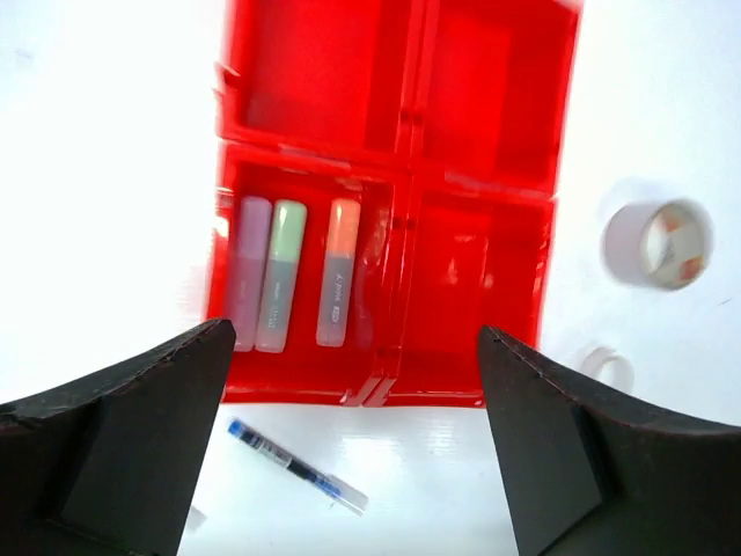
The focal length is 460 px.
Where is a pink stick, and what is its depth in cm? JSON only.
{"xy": [249, 272], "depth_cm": 34.1}
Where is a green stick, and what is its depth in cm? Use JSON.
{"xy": [281, 272], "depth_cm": 34.8}
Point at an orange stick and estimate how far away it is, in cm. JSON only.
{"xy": [337, 272], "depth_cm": 36.1}
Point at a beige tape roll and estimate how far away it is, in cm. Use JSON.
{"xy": [658, 244], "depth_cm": 46.4}
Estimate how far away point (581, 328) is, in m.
0.451
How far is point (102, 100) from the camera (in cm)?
31.9
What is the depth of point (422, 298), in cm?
39.7
